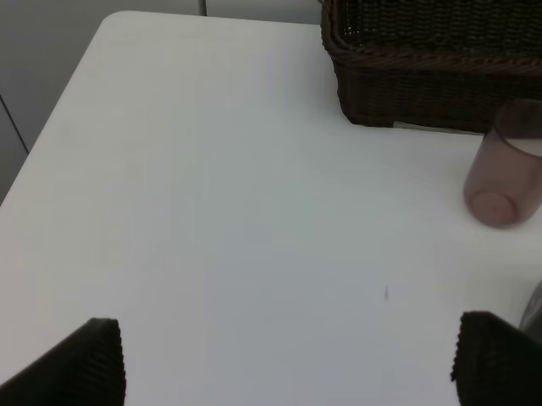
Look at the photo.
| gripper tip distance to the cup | 348 millimeters |
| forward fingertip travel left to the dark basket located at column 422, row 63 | 358 millimeters |
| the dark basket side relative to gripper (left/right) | Right |
